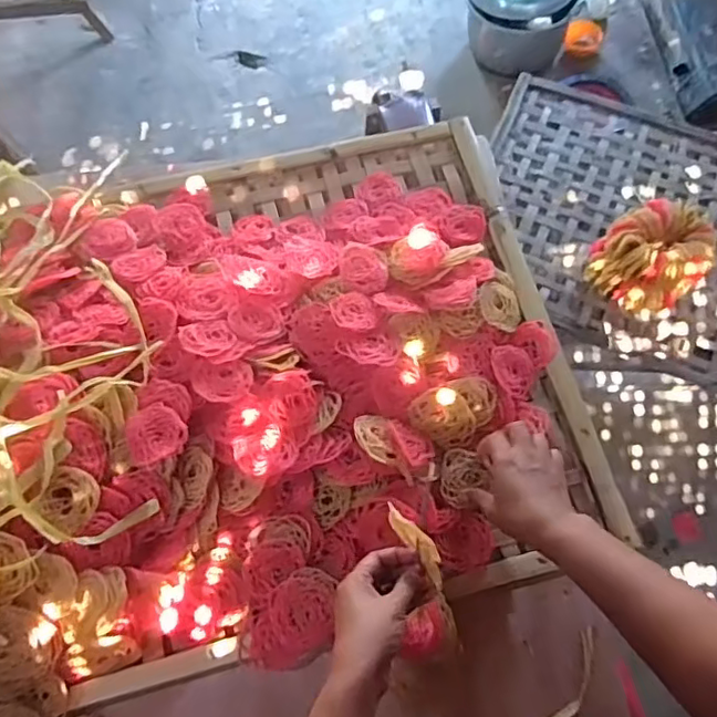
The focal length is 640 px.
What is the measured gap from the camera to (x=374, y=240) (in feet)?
2.71

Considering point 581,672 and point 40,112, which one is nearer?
point 581,672

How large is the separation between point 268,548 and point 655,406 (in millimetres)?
1193

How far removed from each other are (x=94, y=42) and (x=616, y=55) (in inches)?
67.07

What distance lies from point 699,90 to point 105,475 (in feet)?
6.35

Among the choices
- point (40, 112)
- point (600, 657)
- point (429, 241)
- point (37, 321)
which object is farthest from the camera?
point (40, 112)

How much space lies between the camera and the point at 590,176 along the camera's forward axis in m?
1.43

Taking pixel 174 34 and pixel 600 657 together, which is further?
pixel 174 34

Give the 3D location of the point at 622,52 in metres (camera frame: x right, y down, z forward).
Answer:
(0.832, -0.960, 2.064)

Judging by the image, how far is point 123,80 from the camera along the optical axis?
6.887 ft

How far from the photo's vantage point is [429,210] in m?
0.86

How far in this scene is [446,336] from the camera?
75.2cm

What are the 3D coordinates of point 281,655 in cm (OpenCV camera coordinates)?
(-7.7, 29.9, 62.9)

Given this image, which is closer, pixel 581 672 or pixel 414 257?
pixel 581 672

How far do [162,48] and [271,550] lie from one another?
2008 mm

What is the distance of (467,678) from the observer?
616 millimetres

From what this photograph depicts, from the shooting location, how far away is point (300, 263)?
0.78m

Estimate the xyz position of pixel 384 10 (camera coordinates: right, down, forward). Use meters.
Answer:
(0.088, -1.151, 2.194)

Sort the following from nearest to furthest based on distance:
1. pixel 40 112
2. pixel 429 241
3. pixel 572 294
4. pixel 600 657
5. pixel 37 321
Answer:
pixel 600 657 → pixel 37 321 → pixel 429 241 → pixel 572 294 → pixel 40 112

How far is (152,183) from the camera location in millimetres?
891

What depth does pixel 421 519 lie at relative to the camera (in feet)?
2.11

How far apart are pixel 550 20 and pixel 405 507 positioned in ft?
5.30

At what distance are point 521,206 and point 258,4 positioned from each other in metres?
1.39
